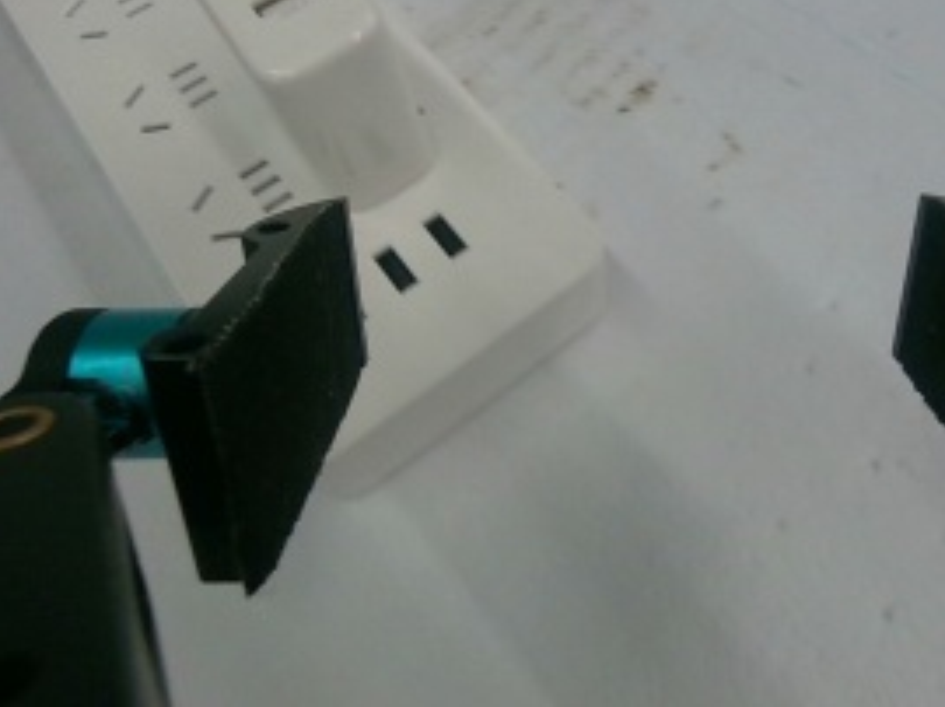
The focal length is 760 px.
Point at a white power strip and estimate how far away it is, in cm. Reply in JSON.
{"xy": [187, 33], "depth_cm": 21.2}
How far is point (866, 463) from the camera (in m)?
0.182
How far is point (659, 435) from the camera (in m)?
0.186
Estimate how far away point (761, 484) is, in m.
0.180
